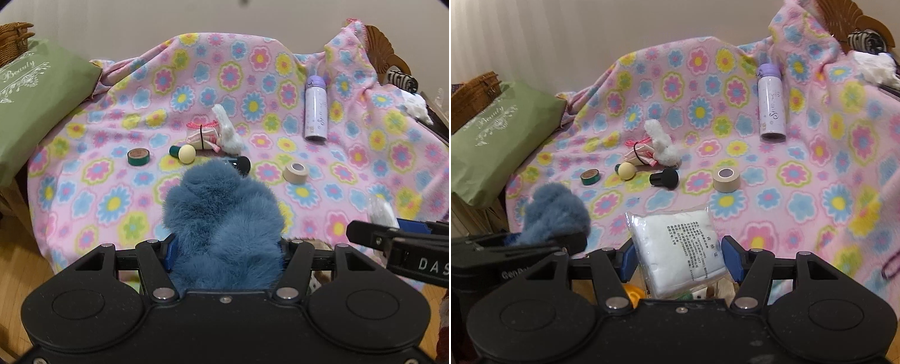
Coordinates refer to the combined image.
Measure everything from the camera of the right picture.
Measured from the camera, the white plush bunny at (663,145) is 0.45 m away.
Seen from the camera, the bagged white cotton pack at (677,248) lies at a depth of 0.12 m.
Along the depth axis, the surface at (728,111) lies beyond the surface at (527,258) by 0.41 m.
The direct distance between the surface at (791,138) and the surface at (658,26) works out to 0.46 m.
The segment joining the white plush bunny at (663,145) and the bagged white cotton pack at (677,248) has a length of 0.36 m.
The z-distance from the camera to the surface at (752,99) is 0.50 m.
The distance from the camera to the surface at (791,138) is 0.45 m.
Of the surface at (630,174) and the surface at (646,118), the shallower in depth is the surface at (630,174).
